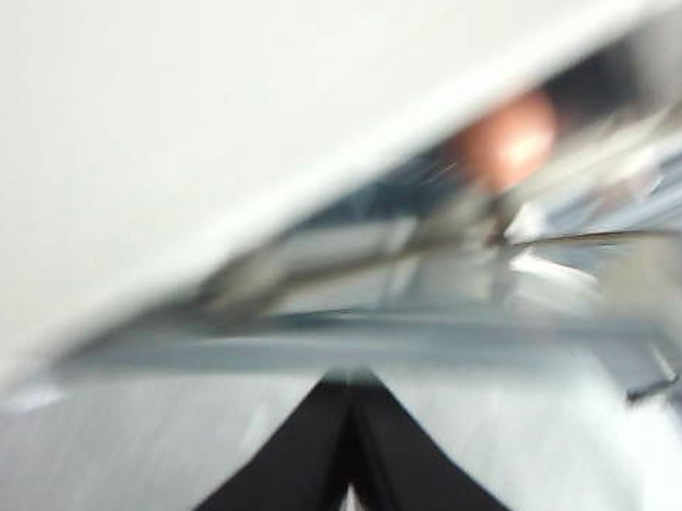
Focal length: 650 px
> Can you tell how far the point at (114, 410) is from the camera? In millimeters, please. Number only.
228
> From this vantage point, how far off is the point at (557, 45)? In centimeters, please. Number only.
14.6
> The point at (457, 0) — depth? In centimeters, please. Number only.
14.9
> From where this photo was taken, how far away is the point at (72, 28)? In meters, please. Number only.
0.157
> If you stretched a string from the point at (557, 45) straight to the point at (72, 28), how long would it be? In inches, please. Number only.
4.5
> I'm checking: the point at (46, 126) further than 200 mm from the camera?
No
